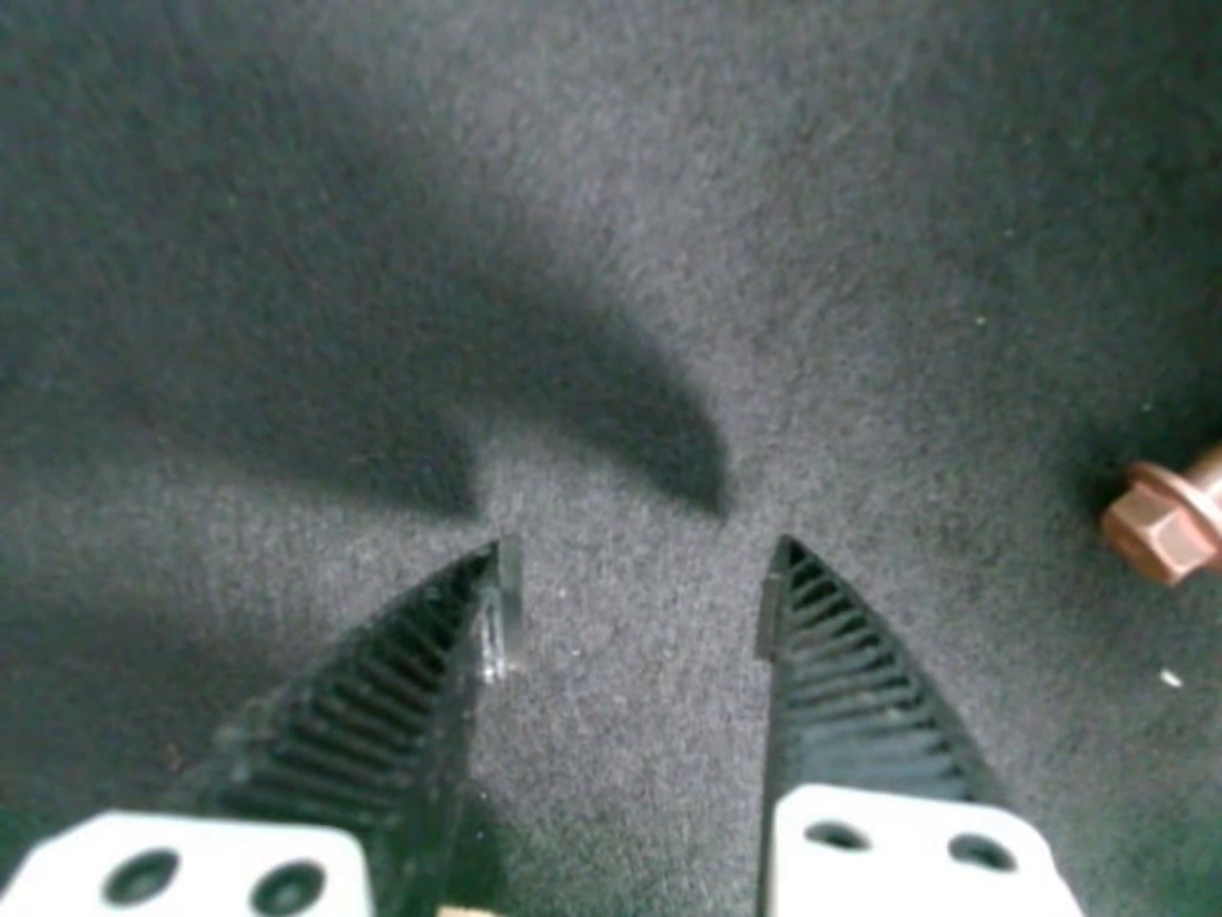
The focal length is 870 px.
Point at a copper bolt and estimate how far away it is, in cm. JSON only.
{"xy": [1165, 524], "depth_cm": 12.1}
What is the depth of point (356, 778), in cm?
8.5
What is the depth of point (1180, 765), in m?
0.15
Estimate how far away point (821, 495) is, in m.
0.13
